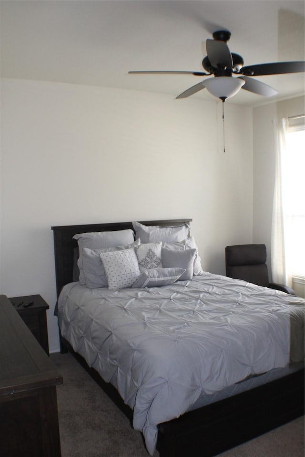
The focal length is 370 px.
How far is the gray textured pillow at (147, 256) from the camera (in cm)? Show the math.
Endpoints: (149, 243), (149, 269)
Real size ≈ 24.3 cm
Apparent size = 269 − 243 = 26 px
Depth = focal length × real size / apparent size = 370 × 24.3 / 26 = 345.8 cm
